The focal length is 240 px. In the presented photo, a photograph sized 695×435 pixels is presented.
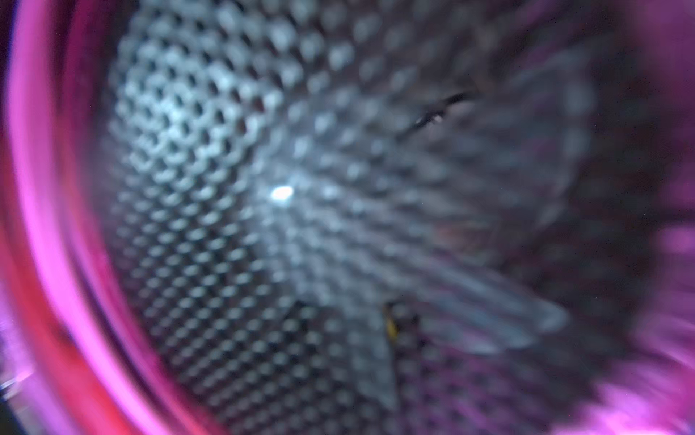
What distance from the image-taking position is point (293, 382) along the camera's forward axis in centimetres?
10.1

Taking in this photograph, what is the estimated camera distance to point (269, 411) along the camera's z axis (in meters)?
0.065

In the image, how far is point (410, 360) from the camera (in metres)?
0.088

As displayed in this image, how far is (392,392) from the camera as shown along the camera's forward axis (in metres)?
0.090

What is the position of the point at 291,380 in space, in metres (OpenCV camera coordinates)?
(-0.020, 0.065, 0.101)

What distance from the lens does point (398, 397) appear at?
0.076 m

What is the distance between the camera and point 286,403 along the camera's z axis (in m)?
0.103

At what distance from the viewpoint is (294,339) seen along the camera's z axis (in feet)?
0.328

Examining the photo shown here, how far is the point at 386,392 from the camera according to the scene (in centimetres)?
9.0

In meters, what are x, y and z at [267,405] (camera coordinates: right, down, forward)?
(-0.019, 0.047, 0.063)

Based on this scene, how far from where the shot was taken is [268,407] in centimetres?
6.4

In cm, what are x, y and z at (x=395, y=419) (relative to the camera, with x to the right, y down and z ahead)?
(2.0, 6.9, 8.7)
